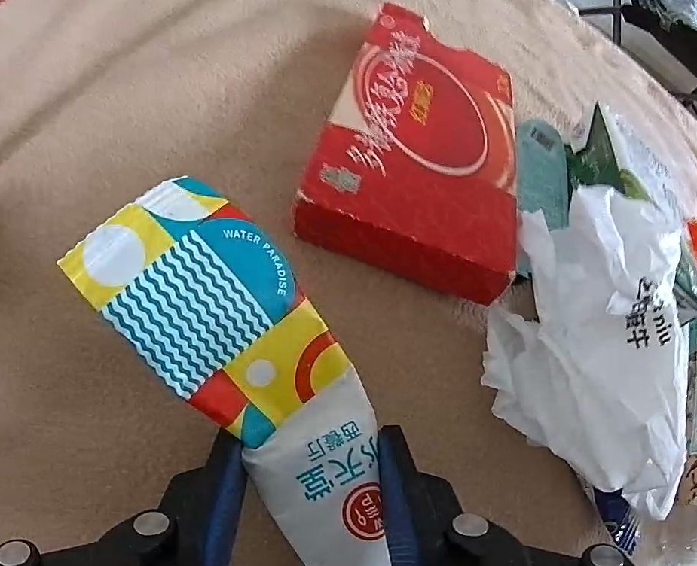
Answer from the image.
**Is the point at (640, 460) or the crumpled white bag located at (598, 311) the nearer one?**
the point at (640, 460)

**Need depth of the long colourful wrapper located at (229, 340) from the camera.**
0.100 m

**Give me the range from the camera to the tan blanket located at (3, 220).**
0.118 m

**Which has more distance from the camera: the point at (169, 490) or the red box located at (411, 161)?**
the red box located at (411, 161)

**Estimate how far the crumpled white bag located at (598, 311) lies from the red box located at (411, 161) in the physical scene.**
0.080 m

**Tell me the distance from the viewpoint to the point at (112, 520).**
0.104 m

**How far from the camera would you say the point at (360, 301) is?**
0.155 m

